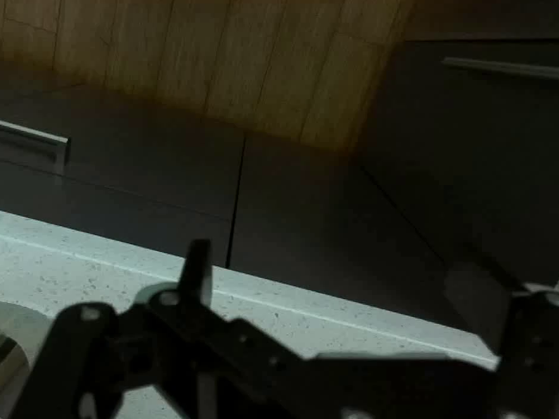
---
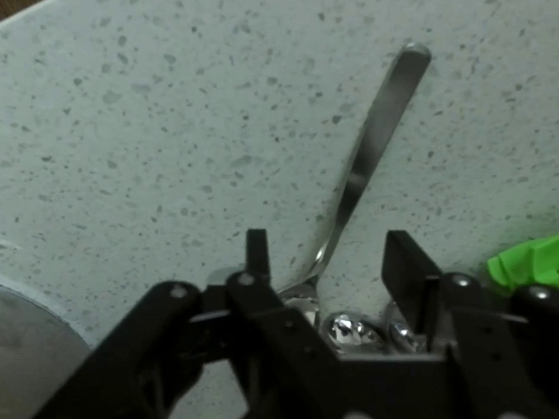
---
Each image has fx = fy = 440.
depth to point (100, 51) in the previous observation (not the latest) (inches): 44
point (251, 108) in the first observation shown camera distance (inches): 46
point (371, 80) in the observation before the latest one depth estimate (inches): 46
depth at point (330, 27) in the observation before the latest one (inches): 44
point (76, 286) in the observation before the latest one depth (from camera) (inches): 13
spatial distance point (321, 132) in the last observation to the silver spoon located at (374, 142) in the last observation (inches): 1
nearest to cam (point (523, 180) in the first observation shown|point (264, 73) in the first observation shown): point (523, 180) in the first observation shown
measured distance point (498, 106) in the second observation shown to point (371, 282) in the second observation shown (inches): 4
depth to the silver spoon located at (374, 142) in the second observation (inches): 7
